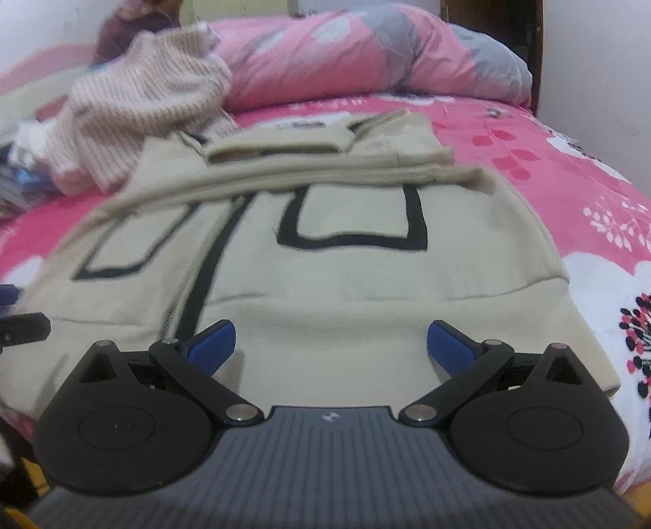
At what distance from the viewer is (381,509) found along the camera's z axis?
0.110 ft

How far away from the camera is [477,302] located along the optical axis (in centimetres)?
15.5

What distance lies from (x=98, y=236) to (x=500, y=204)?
0.40 metres

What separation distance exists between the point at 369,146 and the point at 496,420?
0.36m

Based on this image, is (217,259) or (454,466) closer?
(454,466)

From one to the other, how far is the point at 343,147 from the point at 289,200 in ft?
0.48

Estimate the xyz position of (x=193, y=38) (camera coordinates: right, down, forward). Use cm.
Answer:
(-30.8, -48.0, 50.6)

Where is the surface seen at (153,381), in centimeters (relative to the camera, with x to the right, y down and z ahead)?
(-5.3, 3.8, 7.4)

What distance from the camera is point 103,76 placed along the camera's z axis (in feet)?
1.30

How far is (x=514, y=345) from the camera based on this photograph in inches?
5.23

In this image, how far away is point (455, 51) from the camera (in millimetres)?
650

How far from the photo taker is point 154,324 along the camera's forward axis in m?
0.16

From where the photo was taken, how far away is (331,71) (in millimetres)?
616

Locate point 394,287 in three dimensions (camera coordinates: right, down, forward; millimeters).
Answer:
(38, 21, 175)

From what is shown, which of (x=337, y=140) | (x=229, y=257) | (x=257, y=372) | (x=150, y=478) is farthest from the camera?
(x=337, y=140)

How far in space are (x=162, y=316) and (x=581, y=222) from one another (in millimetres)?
370

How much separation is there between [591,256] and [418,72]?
0.68m

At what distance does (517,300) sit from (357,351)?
95 millimetres

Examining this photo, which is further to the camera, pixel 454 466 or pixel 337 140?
pixel 337 140

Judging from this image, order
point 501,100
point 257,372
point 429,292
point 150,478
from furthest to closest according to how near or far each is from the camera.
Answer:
point 501,100, point 429,292, point 257,372, point 150,478

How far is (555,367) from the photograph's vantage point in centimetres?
6.8

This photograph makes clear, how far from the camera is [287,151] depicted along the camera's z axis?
38.1 centimetres
